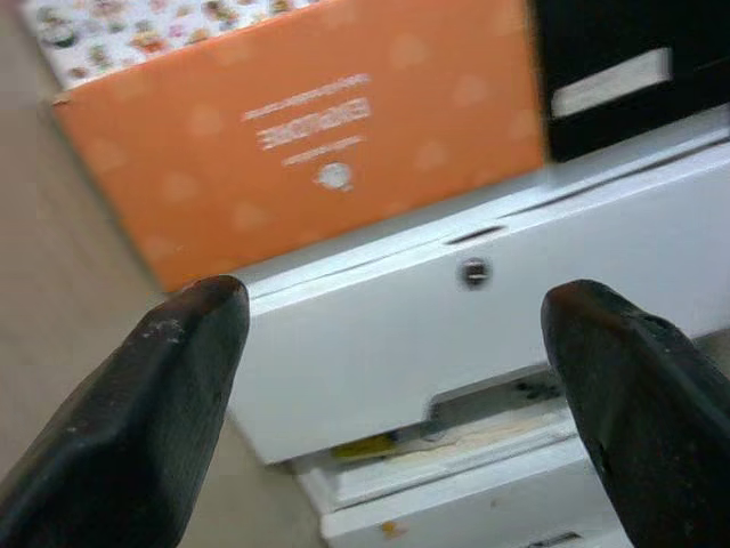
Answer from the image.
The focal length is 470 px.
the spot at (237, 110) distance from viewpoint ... 27 centimetres.
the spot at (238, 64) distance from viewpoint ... 26 centimetres.
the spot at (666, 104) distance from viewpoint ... 28 centimetres.
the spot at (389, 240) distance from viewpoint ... 31 centimetres.
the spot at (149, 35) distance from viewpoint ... 27 centimetres.
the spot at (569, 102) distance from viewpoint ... 28 centimetres.
